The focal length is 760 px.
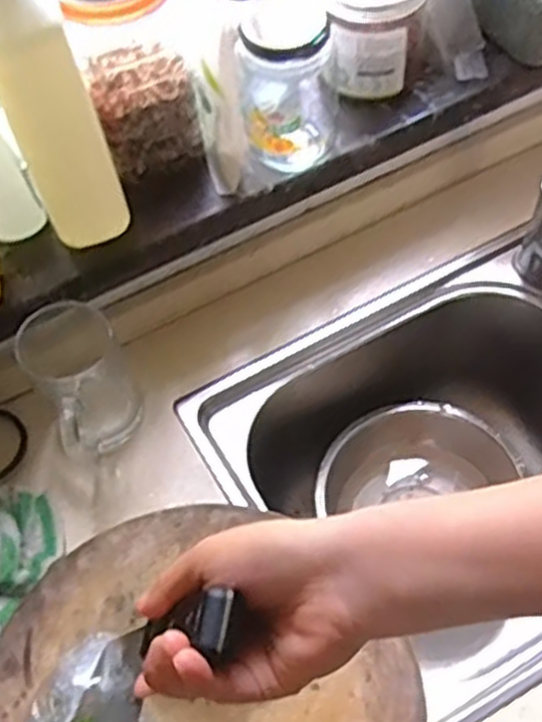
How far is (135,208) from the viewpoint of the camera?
2.450ft

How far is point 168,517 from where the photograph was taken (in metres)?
0.640

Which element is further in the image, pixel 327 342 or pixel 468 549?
pixel 327 342

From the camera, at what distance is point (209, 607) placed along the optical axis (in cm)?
31.1

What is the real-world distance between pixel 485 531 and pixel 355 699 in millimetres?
292

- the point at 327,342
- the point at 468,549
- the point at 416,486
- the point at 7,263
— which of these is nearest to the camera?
the point at 468,549

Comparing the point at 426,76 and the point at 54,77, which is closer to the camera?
the point at 54,77

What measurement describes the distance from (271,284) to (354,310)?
113 mm

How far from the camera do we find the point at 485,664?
0.617m

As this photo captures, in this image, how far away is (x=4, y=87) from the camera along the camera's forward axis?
578 mm

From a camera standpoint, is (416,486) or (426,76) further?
(416,486)

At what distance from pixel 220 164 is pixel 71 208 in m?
0.140

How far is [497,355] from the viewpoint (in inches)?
34.73

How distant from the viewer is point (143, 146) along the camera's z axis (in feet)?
2.371

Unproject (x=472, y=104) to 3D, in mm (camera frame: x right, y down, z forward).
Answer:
(198, -242, 792)

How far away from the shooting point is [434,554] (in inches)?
12.05

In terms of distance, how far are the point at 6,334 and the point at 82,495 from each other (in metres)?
0.153

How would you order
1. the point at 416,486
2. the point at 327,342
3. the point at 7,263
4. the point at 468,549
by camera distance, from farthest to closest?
the point at 416,486 > the point at 327,342 > the point at 7,263 > the point at 468,549

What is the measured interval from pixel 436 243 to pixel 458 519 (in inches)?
23.03

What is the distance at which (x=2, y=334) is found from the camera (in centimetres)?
68.4

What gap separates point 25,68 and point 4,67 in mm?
13

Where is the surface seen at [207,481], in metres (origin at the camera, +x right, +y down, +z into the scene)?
(-0.058, 0.113, 0.701)

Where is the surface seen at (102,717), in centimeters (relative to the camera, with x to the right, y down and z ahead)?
(-11.0, 23.1, 47.0)
